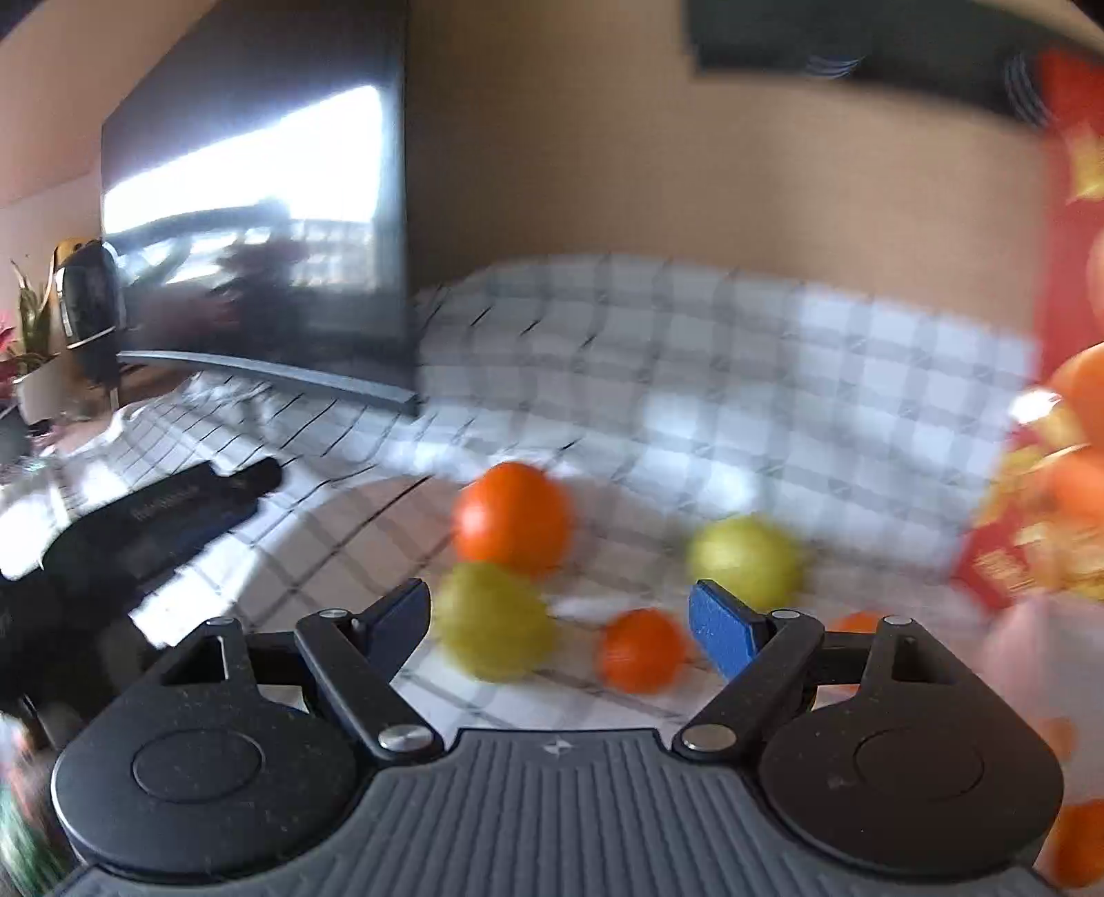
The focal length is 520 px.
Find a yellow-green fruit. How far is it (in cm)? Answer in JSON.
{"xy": [492, 624], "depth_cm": 22.5}
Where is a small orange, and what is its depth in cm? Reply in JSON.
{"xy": [642, 652], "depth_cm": 22.5}
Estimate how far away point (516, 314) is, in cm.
38.2
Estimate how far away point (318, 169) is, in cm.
26.4
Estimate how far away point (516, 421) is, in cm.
37.7
